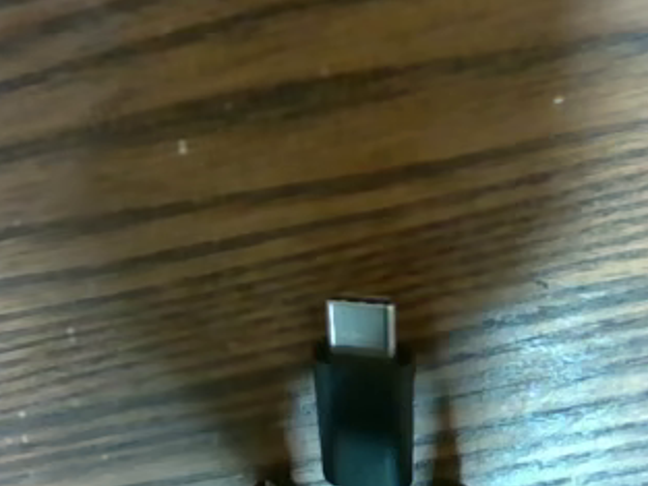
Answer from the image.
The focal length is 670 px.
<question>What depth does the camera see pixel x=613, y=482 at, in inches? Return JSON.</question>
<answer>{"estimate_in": 3.7}</answer>
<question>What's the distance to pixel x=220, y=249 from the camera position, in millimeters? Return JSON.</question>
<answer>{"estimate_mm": 83}</answer>
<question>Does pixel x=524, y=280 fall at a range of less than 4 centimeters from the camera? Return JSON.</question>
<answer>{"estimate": false}</answer>
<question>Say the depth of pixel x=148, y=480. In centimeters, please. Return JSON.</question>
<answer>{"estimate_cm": 9.8}</answer>
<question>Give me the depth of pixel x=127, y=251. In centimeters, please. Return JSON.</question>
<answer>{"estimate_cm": 8.3}</answer>
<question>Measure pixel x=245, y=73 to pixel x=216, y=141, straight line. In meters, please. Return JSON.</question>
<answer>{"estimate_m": 0.008}</answer>
